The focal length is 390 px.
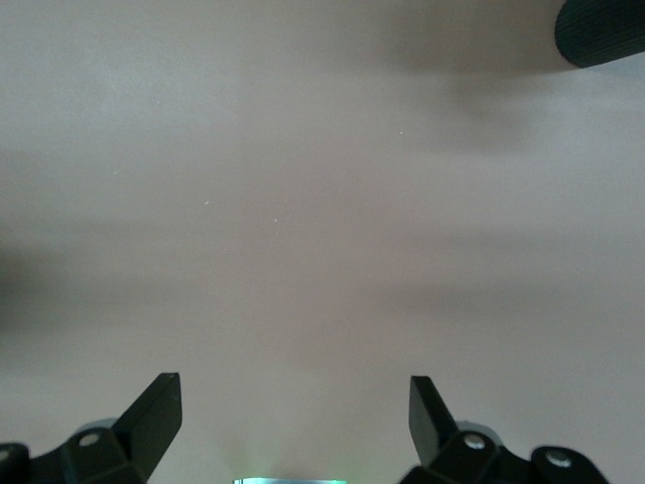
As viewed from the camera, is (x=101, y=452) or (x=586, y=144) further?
(x=586, y=144)

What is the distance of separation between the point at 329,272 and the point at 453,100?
11.50 inches

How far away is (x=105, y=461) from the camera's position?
98mm

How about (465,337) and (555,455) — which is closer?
(555,455)

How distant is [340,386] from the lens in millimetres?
621

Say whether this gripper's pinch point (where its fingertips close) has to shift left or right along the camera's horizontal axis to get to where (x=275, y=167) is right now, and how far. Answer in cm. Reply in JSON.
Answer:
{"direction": "left", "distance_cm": 5.7}

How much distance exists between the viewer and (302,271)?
57.4 centimetres

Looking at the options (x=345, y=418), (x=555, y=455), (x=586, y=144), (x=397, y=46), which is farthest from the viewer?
(x=345, y=418)

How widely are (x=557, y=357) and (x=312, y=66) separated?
0.57 m

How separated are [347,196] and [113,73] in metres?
0.35

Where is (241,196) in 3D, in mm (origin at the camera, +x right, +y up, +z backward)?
(-117, 66, -546)

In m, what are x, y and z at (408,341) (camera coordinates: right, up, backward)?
(0.129, -0.151, -0.603)

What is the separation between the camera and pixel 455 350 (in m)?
0.61

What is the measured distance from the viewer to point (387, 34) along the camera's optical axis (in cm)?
49.9

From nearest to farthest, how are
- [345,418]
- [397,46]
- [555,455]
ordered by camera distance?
[555,455] < [397,46] < [345,418]

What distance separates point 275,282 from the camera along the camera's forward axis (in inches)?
22.73

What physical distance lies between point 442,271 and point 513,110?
0.24m

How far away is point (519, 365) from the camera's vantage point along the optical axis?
2.018 ft

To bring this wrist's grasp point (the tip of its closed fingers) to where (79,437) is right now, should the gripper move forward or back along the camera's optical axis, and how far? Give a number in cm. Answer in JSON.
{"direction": "back", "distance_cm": 3.2}

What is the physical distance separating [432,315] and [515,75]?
0.35 metres

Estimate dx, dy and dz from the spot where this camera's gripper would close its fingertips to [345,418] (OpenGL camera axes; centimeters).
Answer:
(4.4, -22.7, -47.1)

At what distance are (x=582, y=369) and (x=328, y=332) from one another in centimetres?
41.3

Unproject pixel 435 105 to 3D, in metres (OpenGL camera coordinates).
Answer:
(0.148, 0.185, -0.520)

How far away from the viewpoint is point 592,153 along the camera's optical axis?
1.765 feet

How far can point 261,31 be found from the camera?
1.627 feet

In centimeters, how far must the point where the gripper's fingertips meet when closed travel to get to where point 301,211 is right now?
40.3
